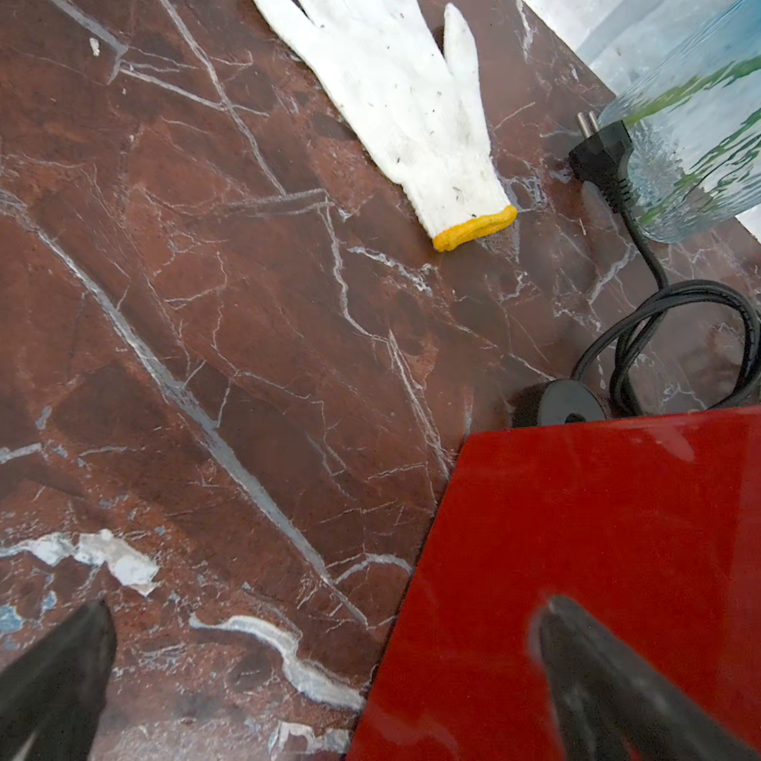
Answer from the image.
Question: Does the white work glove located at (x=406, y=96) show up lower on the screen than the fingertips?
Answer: no

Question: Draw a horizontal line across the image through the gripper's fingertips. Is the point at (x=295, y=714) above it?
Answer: no

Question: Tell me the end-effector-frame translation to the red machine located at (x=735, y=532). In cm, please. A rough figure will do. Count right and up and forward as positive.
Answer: [11, 0, 2]

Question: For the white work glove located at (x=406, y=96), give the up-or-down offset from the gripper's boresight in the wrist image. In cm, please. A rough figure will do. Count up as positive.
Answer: 11

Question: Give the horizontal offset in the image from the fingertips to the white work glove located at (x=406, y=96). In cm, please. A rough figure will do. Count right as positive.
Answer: 5

